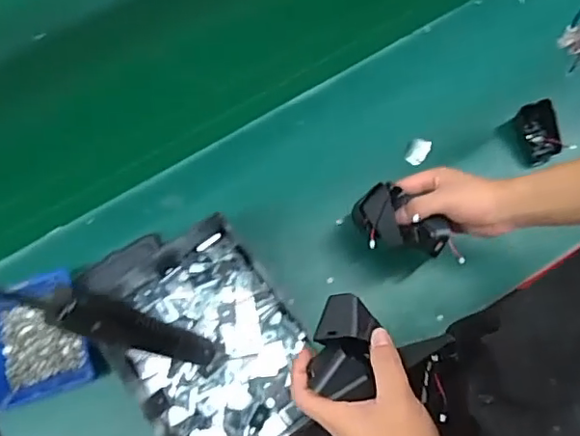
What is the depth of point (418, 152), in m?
0.730
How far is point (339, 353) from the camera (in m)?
0.448
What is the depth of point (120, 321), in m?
0.519
